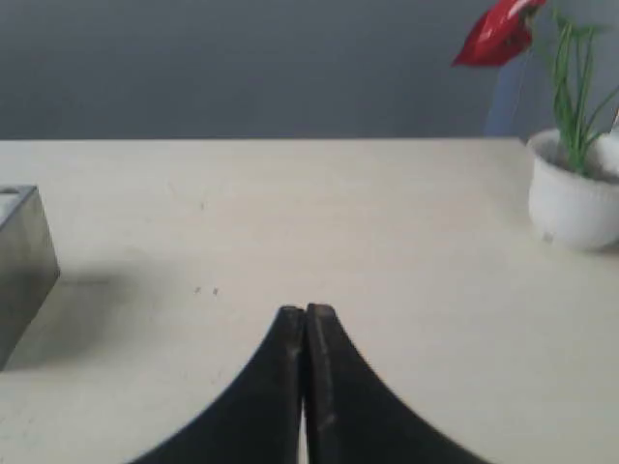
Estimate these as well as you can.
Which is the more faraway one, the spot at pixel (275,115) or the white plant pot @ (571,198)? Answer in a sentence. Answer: Between the white plant pot @ (571,198) and the spot at pixel (275,115), the one that lies farther from the camera is the spot at pixel (275,115).
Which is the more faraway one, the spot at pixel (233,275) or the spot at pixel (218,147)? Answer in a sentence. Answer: Between the spot at pixel (218,147) and the spot at pixel (233,275), the one that lies farther from the camera is the spot at pixel (218,147).
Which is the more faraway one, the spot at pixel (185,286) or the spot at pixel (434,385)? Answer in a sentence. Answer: Between the spot at pixel (434,385) and the spot at pixel (185,286), the one that lies farther from the camera is the spot at pixel (185,286).
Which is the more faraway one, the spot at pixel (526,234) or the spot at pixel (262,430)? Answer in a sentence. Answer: Between the spot at pixel (262,430) and the spot at pixel (526,234), the one that lies farther from the camera is the spot at pixel (526,234).
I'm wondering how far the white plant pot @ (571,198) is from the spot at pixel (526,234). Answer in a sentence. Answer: The distance separating the spot at pixel (526,234) and the white plant pot @ (571,198) is roughly 5.8 cm.
